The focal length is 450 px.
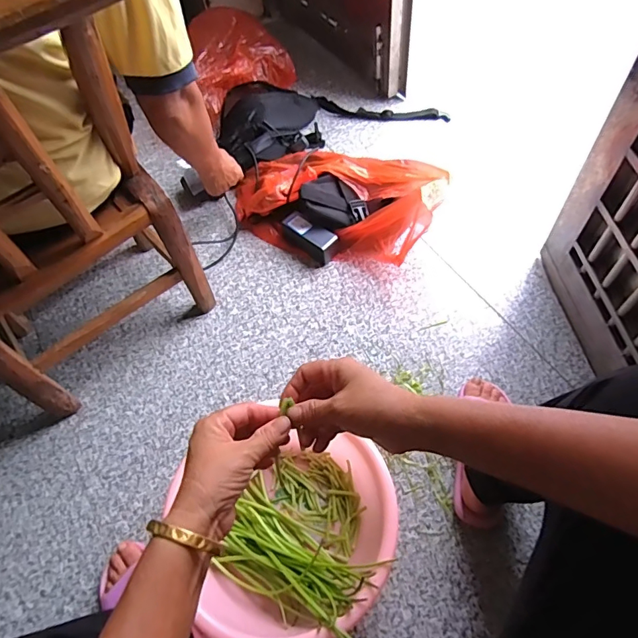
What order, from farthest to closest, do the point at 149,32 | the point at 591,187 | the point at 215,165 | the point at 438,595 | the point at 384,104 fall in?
the point at 384,104 > the point at 215,165 > the point at 591,187 > the point at 438,595 > the point at 149,32

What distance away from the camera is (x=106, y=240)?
671mm

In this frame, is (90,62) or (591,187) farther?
(591,187)

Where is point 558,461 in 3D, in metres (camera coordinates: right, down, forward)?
(0.158, 0.094, 0.299)

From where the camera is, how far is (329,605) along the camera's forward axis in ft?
1.846

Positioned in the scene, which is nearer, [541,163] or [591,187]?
[591,187]

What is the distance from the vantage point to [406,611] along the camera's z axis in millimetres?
639

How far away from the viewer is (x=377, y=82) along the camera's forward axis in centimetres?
122.8

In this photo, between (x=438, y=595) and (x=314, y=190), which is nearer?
(x=438, y=595)

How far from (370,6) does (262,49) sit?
0.303m

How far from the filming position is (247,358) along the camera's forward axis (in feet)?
2.850

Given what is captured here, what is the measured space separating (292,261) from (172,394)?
369 millimetres

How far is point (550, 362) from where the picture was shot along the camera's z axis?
31.91 inches

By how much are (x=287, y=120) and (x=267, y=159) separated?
7.39 inches

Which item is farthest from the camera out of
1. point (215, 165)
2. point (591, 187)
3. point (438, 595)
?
point (215, 165)

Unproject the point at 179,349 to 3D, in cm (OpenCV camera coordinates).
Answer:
(-27.5, 5.9, 89.1)

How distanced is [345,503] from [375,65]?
109.5 cm

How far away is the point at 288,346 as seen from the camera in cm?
87.5

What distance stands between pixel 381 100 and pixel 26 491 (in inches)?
47.78

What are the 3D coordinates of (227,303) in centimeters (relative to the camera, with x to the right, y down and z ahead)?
(-19.0, -3.2, 94.2)

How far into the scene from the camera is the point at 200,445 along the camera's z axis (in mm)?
357

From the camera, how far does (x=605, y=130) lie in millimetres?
671

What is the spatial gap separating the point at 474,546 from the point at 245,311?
1.899 ft
